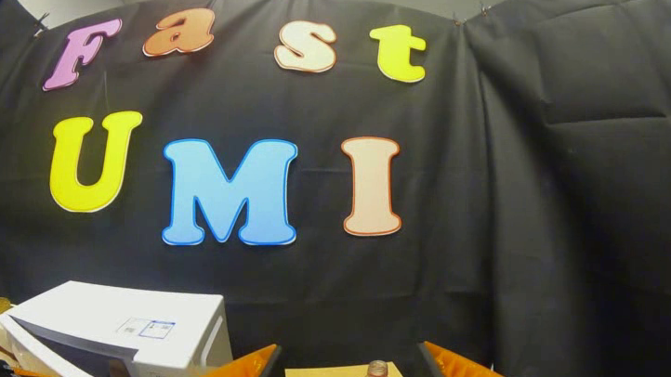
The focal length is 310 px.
less depth (the surface at (447, 253) vs the surface at (218, 160))	the surface at (218, 160)
farthest of the surface at (403, 348) and the surface at (167, 214)	the surface at (403, 348)
the surface at (157, 122) camera depth	0.86 m
the surface at (255, 184) or the surface at (483, 23) in front	the surface at (255, 184)
point-to-point distance the surface at (218, 160)–the surface at (167, 214)	0.25 m
Euclidean the surface at (255, 184)–the surface at (403, 348)	0.87 m
